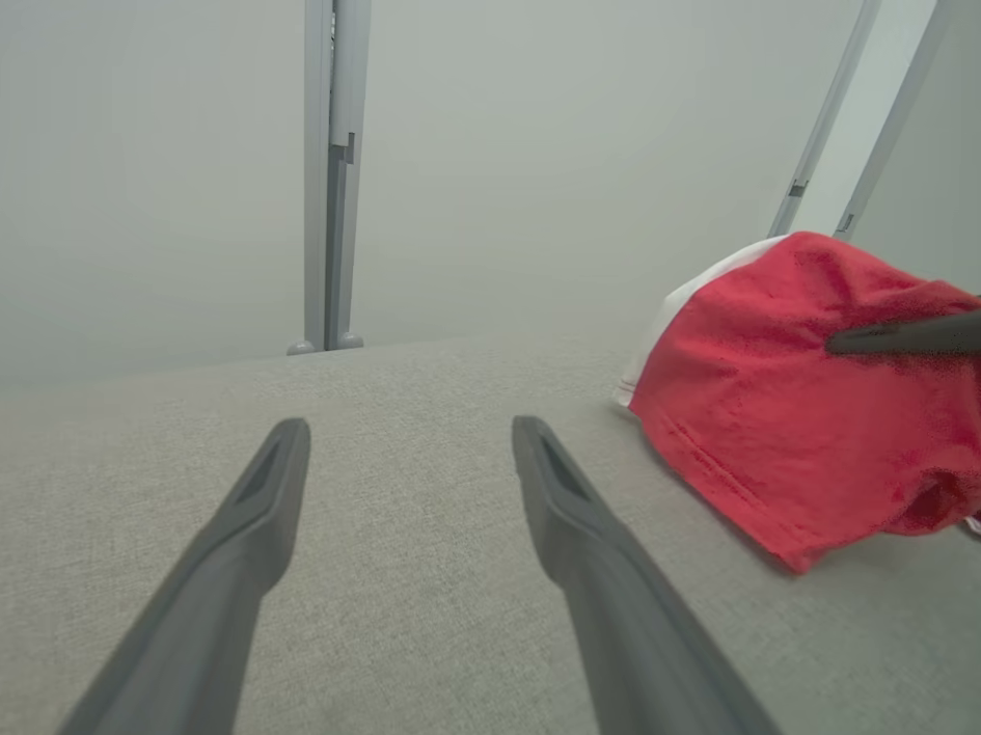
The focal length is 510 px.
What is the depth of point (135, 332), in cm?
57.3
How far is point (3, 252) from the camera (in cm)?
47.9
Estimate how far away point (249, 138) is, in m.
0.542
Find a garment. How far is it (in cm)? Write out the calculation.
Pixel: (837, 447)
Edges: (733, 521), (932, 282)
Apparent span = √((932 - 733)² + (521 - 282)²) = 311 px
Actual span ≈ 14.7 cm
Distance = focal length × actual span / apparent span = 510 × 14.7 / 311 = 24.1 cm
